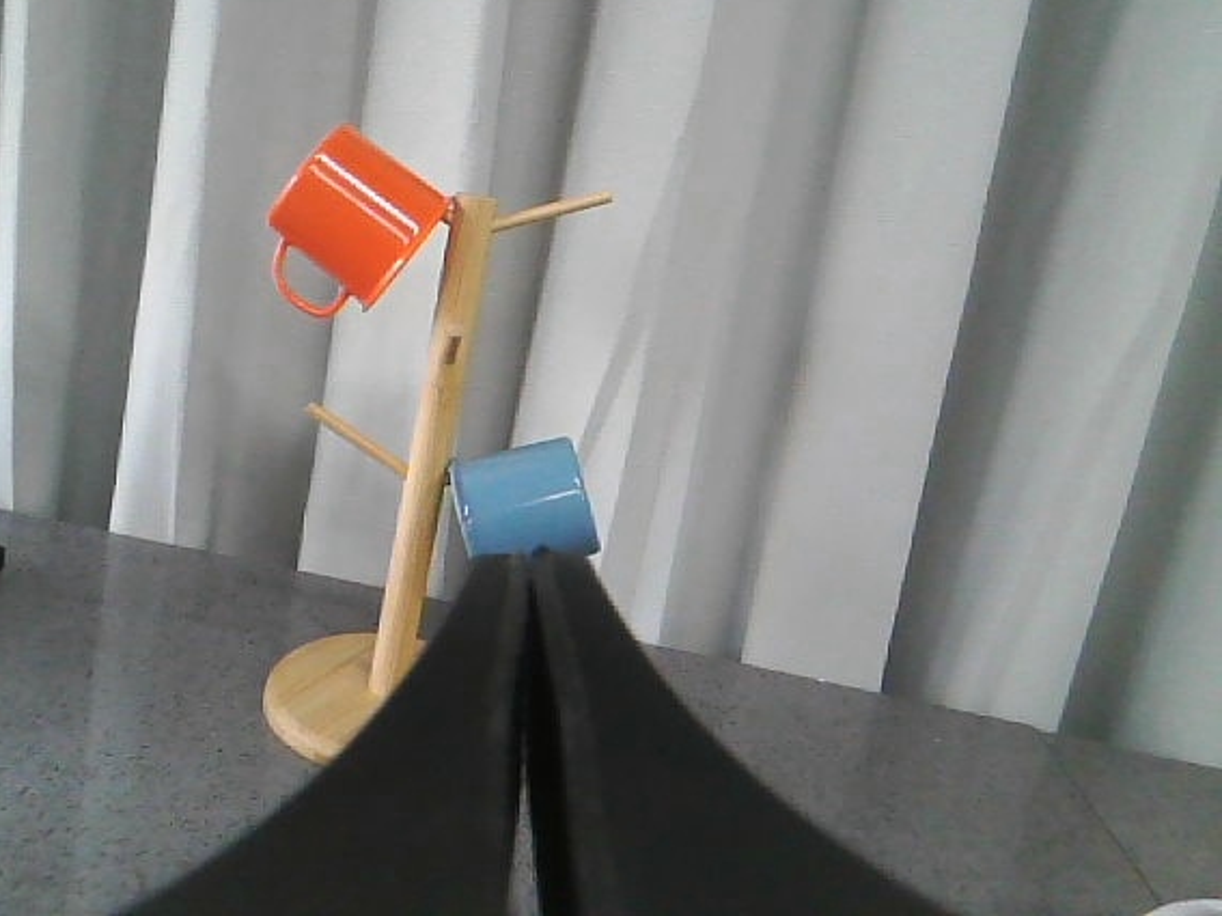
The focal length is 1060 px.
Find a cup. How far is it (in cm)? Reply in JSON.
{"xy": [352, 210], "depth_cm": 51.8}
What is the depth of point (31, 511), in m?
0.77
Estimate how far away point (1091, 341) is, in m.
0.65
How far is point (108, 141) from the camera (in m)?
0.73
